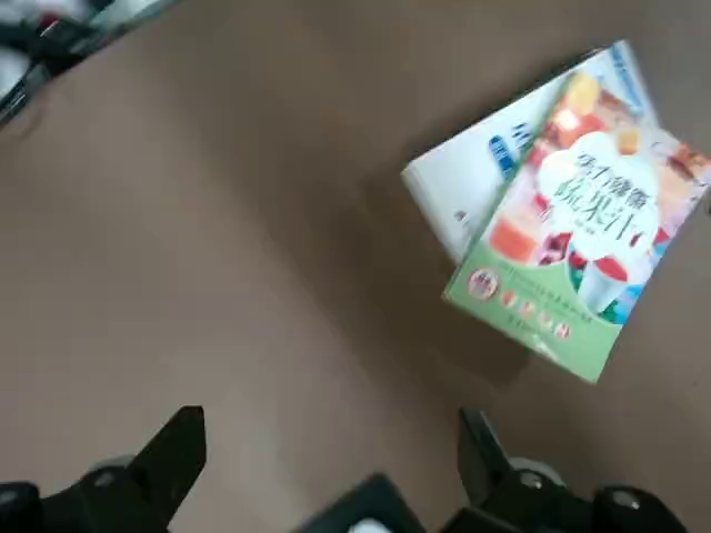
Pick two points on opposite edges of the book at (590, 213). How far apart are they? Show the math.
Actual span ≈ 24.8 cm
Endpoints: (517, 339), (643, 123)
Span in the image = √((643 - 517)² + (339 - 123)²) = 250 px
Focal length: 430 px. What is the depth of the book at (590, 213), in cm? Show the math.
Depth = focal length · actual span / span in the image = 430 · 24.8 / 250 = 42.7 cm
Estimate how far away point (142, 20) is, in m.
0.386
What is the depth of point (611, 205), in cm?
41.9
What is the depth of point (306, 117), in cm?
41.4
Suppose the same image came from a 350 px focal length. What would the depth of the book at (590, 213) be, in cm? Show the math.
Depth = focal length · actual span / span in the image = 350 · 24.8 / 250 = 34.7 cm
